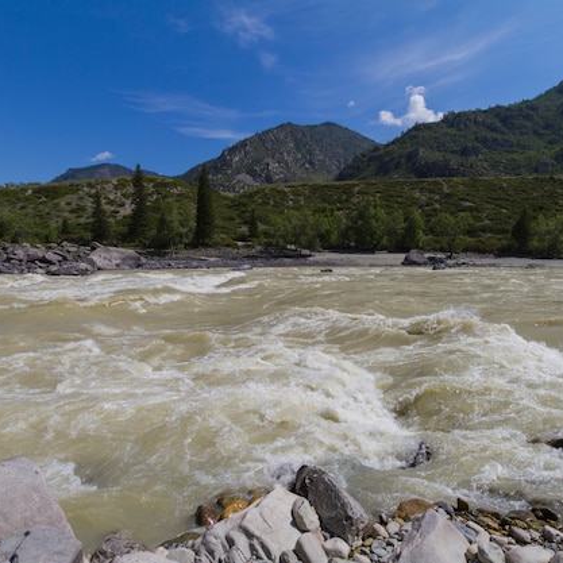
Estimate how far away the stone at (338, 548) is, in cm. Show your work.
Endpoints: (323, 548), (350, 548)
Real size ~ 28.5 cm
Size in the image = 350 - 323 = 27 px
Focal length ~ 420 px
Depth = focal length * real size / size in the image = 420 * 28.5 / 27 = 443.3 cm
